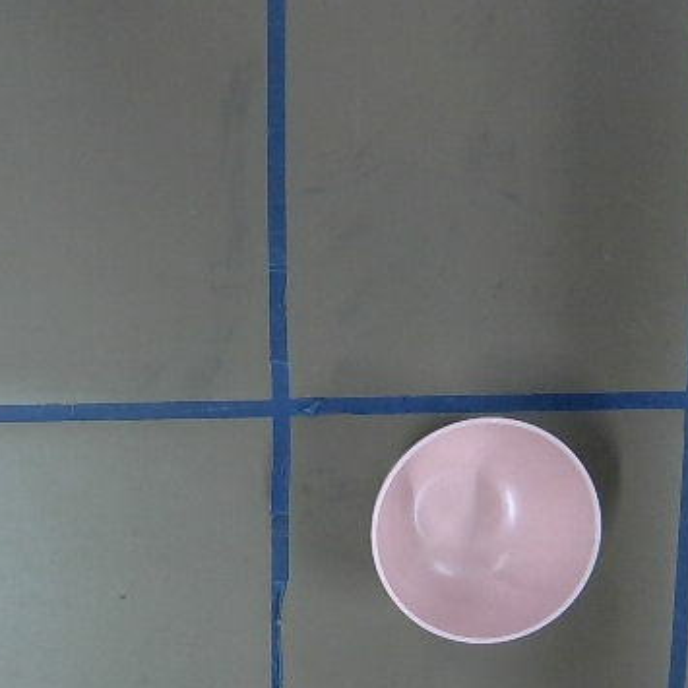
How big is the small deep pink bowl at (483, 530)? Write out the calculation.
Actual size ≈ 11.9 cm
Edge pixels: (371, 530), (601, 530)
Size in pixels = 601 − 371 = 230 px
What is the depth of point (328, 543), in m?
0.526
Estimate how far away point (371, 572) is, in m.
0.529
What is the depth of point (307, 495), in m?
0.521
